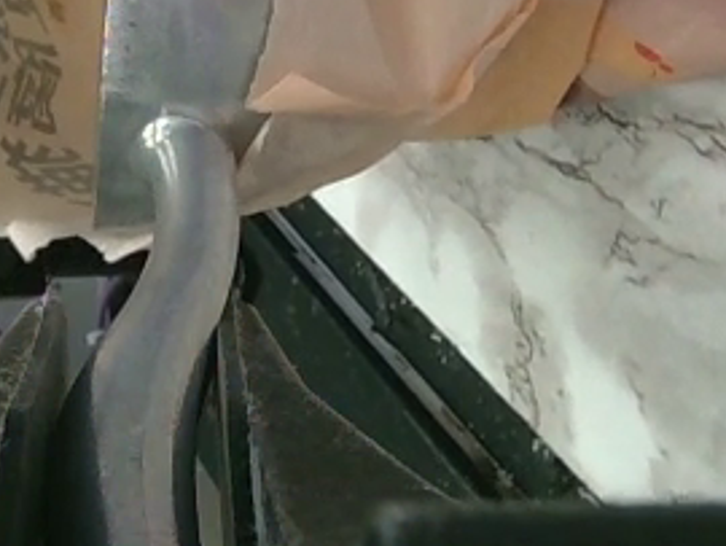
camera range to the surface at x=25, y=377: 10.7 centimeters.
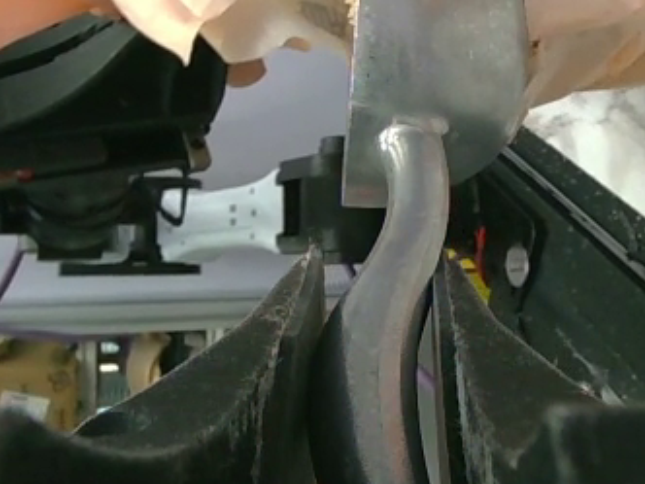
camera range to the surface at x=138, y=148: 33.9 centimeters.
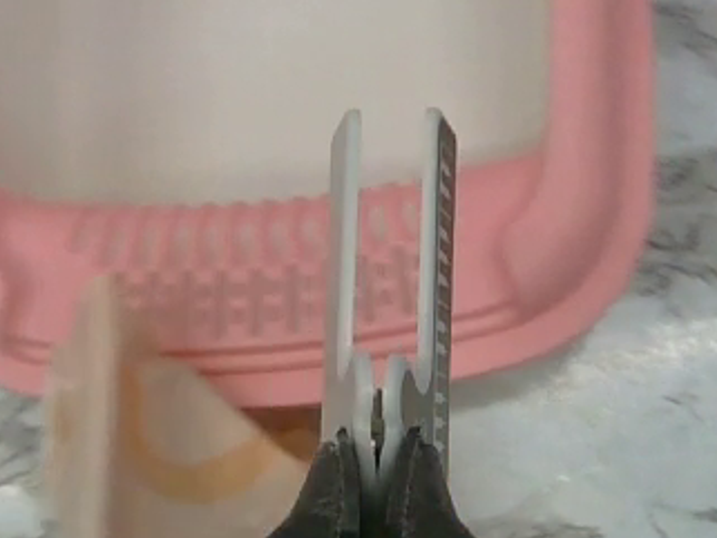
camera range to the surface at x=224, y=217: 32.4 centimeters.
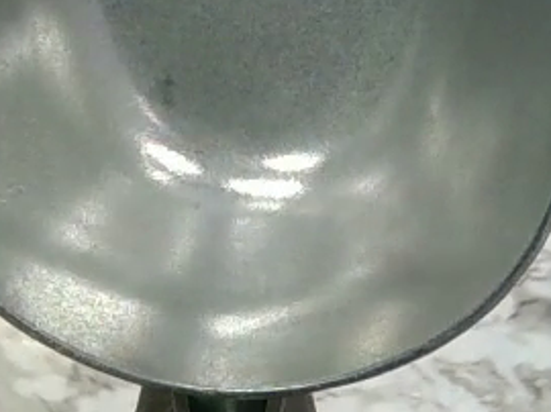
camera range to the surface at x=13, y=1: 11.0 centimeters.
